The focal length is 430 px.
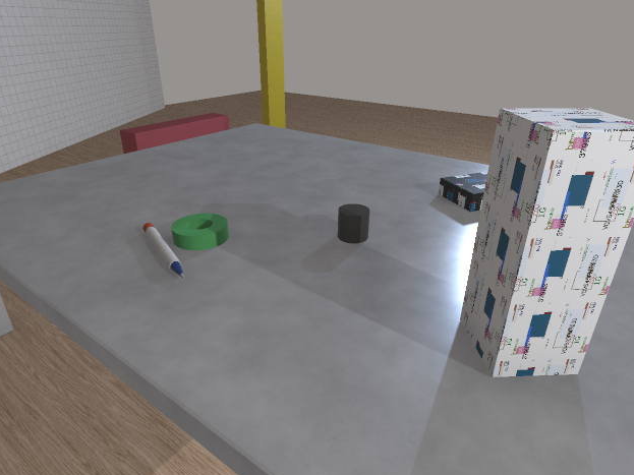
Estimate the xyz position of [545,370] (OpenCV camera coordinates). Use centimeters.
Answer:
(17.6, 10.2, 33.1)

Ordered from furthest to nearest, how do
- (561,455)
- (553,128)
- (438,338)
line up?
(438,338) > (561,455) > (553,128)

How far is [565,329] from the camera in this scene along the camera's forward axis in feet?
1.029

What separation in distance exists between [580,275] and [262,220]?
15.66 inches

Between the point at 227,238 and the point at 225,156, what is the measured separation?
1.261 ft

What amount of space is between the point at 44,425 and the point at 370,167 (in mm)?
987

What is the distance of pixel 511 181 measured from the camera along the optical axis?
11.66 inches

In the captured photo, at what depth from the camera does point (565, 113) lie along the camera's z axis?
0.294 m

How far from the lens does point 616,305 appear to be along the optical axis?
41.8cm

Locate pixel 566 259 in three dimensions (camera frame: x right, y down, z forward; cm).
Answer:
(16.6, 1.5, 28.7)

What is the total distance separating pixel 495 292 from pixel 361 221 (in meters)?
0.221

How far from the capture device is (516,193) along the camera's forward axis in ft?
0.950

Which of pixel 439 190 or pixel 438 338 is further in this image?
pixel 439 190

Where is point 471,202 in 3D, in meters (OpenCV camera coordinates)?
(0.221, -0.050, 0.616)

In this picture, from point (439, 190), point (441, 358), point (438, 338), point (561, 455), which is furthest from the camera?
point (439, 190)

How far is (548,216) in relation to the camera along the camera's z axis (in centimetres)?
27.1

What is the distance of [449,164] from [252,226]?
0.448 meters

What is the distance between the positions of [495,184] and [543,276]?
75mm

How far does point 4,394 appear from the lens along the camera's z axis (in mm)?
1124

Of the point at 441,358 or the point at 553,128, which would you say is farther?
the point at 441,358

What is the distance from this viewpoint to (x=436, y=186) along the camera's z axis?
720 millimetres

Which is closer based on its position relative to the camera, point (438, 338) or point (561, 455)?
point (561, 455)

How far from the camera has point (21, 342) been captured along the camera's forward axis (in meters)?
1.306
